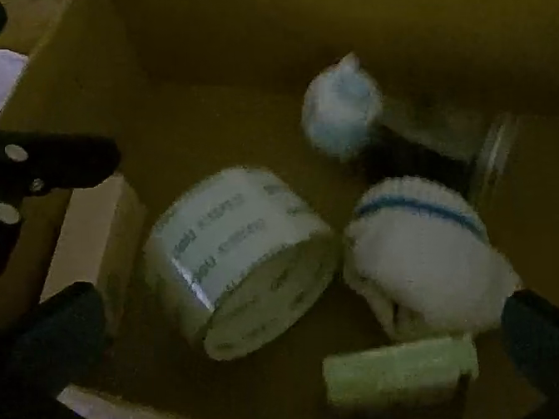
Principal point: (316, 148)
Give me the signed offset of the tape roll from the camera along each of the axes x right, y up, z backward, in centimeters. (-2.6, -4.3, -23.4)
